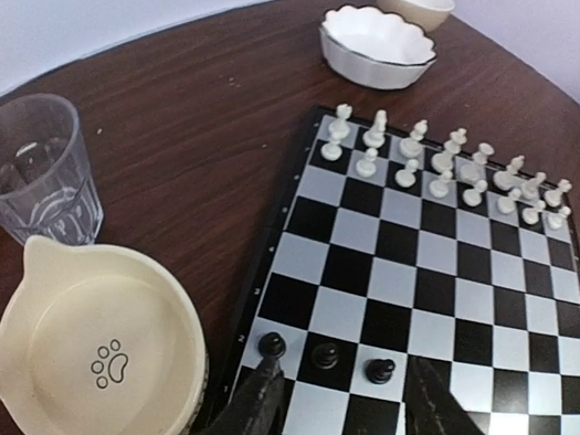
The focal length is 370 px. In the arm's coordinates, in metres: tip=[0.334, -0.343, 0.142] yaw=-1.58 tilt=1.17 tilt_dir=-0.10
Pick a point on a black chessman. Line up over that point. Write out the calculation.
Black chessman: pixel (271, 346)
Spot straight below the gripper: (302, 413)
Offset right in the picture ≈ -0.020 m
Offset up in the picture ≈ 0.038 m
Picture right, in the arm's axes = (cos(yaw), sin(yaw)) = (cos(-1.58), sin(-1.58)) = (-0.009, -1.000)
Picture up, in the arm's axes = (-sin(yaw), cos(yaw)) = (1.000, -0.009)
Move = offset right · picture right + offset up · picture up = -0.020 · (-0.009, -1.000) + 0.038 · (1.000, -0.009) = (0.038, 0.020) m
Goal = tip + move = (0.334, -0.343) + (0.038, 0.020) = (0.372, -0.323) m
Length of the move = √(0.038² + 0.020²) = 0.043 m
Lined up before moving (within 0.02 m)? 0.043 ≥ 0.02, so no
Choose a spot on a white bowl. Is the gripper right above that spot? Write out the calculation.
White bowl: pixel (379, 45)
Spot straight below the gripper: (302, 413)
Offset right in the picture ≈ 0.067 m
Offset up in the picture ≈ 0.412 m
Picture right, in the arm's axes = (cos(yaw), sin(yaw)) = (cos(-1.58), sin(-1.58)) = (-0.009, -1.000)
Picture up, in the arm's axes = (-sin(yaw), cos(yaw)) = (1.000, -0.009)
Move = offset right · picture right + offset up · picture up = 0.067 · (-0.009, -1.000) + 0.412 · (1.000, -0.009) = (0.411, -0.071) m
Goal = tip + move = (0.334, -0.343) + (0.411, -0.071) = (0.745, -0.414) m
Length of the move = √(0.411² + (-0.071)²) = 0.417 m
Lined up (within 0.02 m)? 0.417 ≥ 0.02, so no
